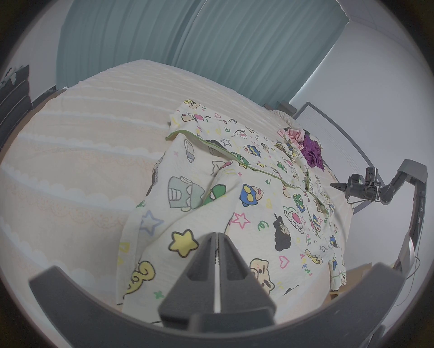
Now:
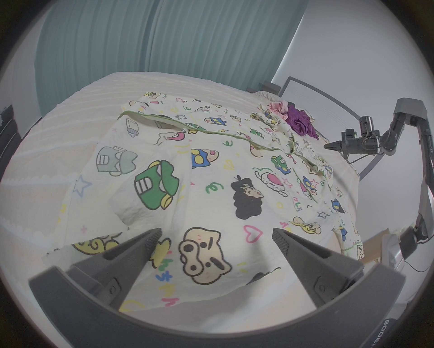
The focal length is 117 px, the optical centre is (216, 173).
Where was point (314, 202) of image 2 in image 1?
[318, 237]
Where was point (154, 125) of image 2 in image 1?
[207, 150]
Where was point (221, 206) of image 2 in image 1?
[268, 241]
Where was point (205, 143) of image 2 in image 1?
[253, 180]
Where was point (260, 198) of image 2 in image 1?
[289, 235]
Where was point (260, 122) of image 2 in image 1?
[283, 152]
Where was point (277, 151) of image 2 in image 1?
[298, 189]
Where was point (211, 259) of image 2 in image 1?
[264, 280]
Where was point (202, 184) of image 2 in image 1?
[255, 222]
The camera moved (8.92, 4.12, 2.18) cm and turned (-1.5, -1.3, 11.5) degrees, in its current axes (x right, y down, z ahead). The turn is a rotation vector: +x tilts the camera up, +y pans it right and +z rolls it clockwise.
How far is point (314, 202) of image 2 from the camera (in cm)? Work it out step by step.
Same point in image 1: (318, 237)
Lens distortion: too large to triangulate
Depth ≈ 17.7 cm
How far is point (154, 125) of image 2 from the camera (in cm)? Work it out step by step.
Same point in image 1: (207, 150)
Lens distortion: too large to triangulate
Depth ≈ 17.7 cm
